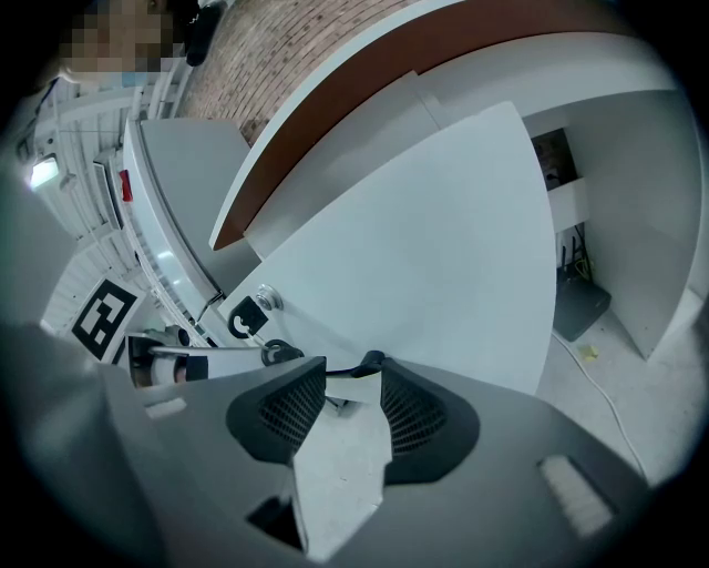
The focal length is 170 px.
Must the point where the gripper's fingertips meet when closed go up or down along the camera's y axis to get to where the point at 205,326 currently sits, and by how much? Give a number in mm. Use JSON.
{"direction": "down", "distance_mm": 141}

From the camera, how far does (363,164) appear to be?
0.14m

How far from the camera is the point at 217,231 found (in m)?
0.18

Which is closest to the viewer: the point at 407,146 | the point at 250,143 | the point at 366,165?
the point at 407,146

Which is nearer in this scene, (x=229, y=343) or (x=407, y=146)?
(x=407, y=146)

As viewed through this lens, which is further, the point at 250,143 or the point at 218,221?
the point at 250,143

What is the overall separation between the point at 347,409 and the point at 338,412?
42 mm

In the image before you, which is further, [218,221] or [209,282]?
[209,282]

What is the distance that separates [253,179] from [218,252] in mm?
441

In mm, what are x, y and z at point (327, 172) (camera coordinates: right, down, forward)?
(-30, -114, 159)

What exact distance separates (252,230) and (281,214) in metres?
0.08

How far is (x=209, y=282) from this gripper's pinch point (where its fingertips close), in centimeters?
50.2

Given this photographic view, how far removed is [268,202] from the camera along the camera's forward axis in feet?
0.67

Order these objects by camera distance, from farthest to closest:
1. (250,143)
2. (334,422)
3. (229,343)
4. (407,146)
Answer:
(250,143), (334,422), (229,343), (407,146)

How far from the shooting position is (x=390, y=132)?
0.395ft

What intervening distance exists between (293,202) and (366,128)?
0.393ft

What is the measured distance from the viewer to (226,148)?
1.703 ft

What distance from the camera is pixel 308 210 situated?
19.2 cm

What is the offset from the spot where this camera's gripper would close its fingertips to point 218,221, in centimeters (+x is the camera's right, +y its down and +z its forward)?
(-16.7, -12.8, 6.7)

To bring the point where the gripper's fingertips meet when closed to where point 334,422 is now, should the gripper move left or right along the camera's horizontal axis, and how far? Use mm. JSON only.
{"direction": "left", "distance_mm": 84}

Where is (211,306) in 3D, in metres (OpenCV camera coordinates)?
(-0.403, 0.075, 0.381)

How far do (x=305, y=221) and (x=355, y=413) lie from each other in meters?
0.73

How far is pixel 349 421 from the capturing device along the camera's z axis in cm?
56.3

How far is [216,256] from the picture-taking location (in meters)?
0.43

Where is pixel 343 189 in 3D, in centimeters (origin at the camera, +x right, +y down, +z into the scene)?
(-1.2, -9.6, 16.5)

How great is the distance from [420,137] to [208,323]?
0.74 metres

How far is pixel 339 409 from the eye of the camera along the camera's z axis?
23.55 inches
